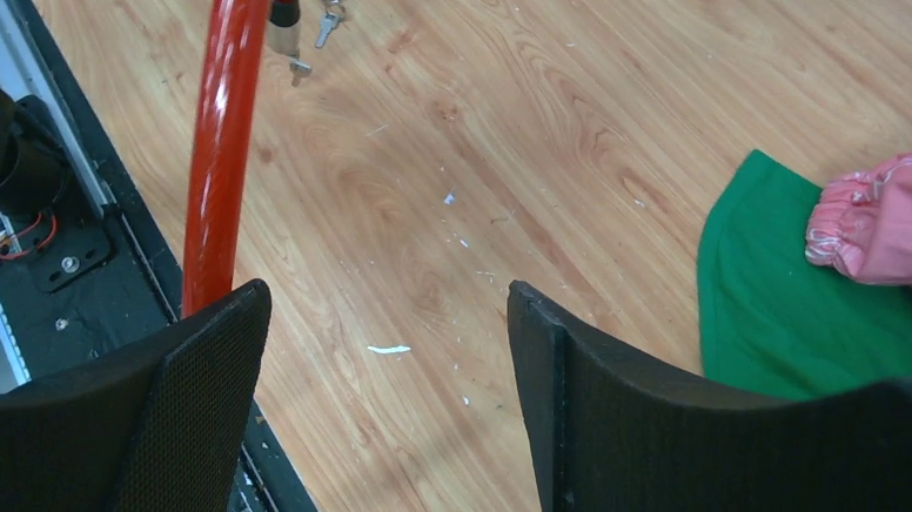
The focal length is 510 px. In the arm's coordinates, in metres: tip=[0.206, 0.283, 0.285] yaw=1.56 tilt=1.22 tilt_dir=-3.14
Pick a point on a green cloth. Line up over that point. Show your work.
Green cloth: pixel (786, 302)
Going straight down, the gripper lands at: (418, 368)
Error right in the picture ~ 0.285 m
Error up in the picture ~ 0.046 m
Picture right, in the arm's axes = (cos(yaw), sin(yaw)) = (cos(1.56), sin(1.56)) = (0.011, 1.000)
Picture up, in the arm's axes = (-sin(yaw), cos(yaw)) = (-1.000, 0.011)
Move = error right * picture right + error up * picture up = 0.285 * (0.011, 1.000) + 0.046 * (-1.000, 0.011) = (-0.043, 0.286) m
Target = tip + move = (0.206, 0.283) + (-0.043, 0.286) = (0.163, 0.569) m
Length of the move = sqrt((-0.043)**2 + 0.286**2) = 0.289 m
Already lined up (within 0.02 m)? 0.289 >= 0.02, so no
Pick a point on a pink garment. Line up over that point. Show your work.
Pink garment: pixel (867, 231)
Going straight down, the gripper lands at: (418, 368)
Error right in the picture ~ 0.314 m
Error up in the picture ~ 0.084 m
Picture right, in the arm's axes = (cos(yaw), sin(yaw)) = (cos(1.56), sin(1.56)) = (0.011, 1.000)
Picture up, in the arm's axes = (-sin(yaw), cos(yaw)) = (-1.000, 0.011)
Move = error right * picture right + error up * picture up = 0.314 * (0.011, 1.000) + 0.084 * (-1.000, 0.011) = (-0.081, 0.315) m
Target = tip + move = (0.206, 0.283) + (-0.081, 0.315) = (0.125, 0.598) m
Length of the move = sqrt((-0.081)**2 + 0.315**2) = 0.325 m
Already lined up (within 0.02 m)? 0.325 >= 0.02, so no
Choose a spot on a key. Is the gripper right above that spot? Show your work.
Key: pixel (326, 29)
Going straight down, the gripper lands at: (418, 368)
Error right in the picture ~ -0.089 m
Error up in the picture ~ 0.321 m
Picture right, in the arm's axes = (cos(yaw), sin(yaw)) = (cos(1.56), sin(1.56)) = (0.011, 1.000)
Picture up, in the arm's axes = (-sin(yaw), cos(yaw)) = (-1.000, 0.011)
Move = error right * picture right + error up * picture up = -0.089 * (0.011, 1.000) + 0.321 * (-1.000, 0.011) = (-0.322, -0.085) m
Target = tip + move = (0.206, 0.283) + (-0.322, -0.085) = (-0.116, 0.198) m
Length of the move = sqrt((-0.322)**2 + (-0.085)**2) = 0.333 m
Lined up (within 0.02 m)? 0.333 >= 0.02, so no
